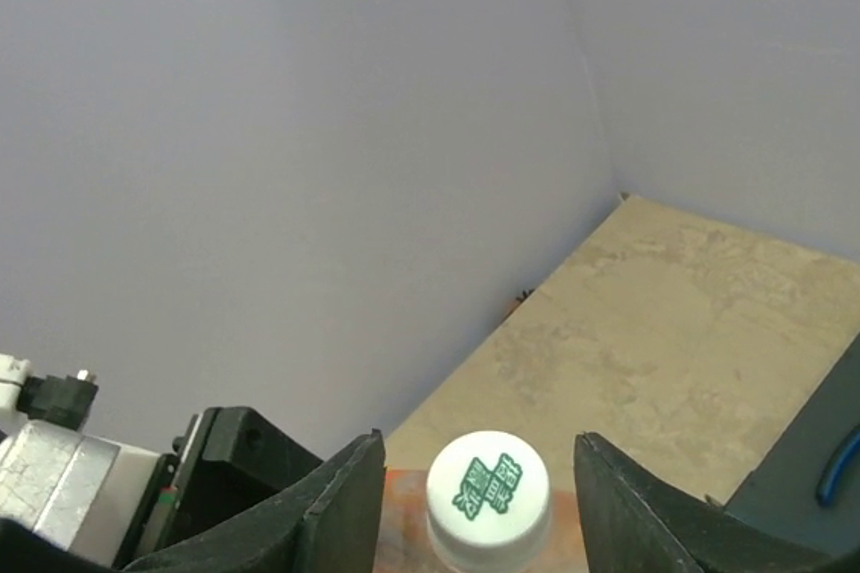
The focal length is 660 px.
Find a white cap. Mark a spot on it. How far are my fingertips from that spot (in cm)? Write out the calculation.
Where the fingertips would meet: pixel (478, 454), depth ≈ 14.6 cm
White cap: pixel (488, 474), depth ≈ 15.7 cm
Ahead = object depth - fingertip depth = 15.7 - 14.6 = 1.1 cm
Right of the fingertips ≈ 0.2 cm
Down from the fingertips ≈ 0.8 cm
Total distance = sqrt(ahead^2 + right^2 + down^2) = sqrt(1.1^2 + 0.2^2 + 0.8^2) = 1.4 cm
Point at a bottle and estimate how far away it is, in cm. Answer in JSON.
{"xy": [479, 556], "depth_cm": 15.2}
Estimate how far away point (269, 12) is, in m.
0.562
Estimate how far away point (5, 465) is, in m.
0.161
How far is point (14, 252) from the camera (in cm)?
50.5
